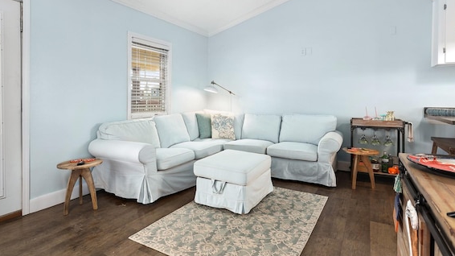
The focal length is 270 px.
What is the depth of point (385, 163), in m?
3.609
